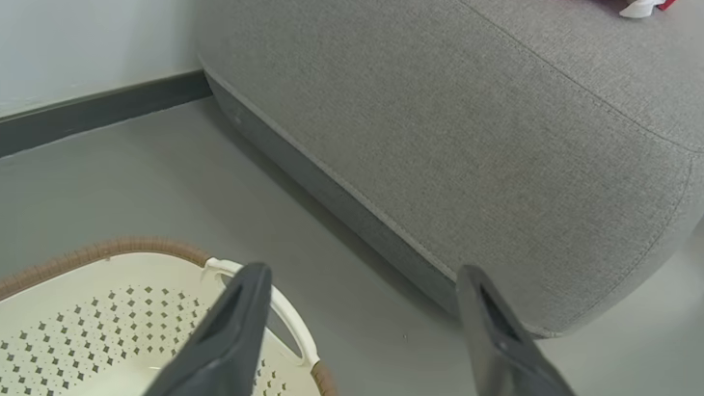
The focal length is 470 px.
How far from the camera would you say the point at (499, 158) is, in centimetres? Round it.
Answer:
40 centimetres.
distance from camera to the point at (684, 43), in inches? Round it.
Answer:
18 inches.
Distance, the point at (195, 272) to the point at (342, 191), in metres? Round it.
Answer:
0.21 metres.
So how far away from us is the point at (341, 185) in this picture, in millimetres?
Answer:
518 millimetres.
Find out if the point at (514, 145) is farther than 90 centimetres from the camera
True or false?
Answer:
False.
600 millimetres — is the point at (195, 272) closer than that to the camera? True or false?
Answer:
True.
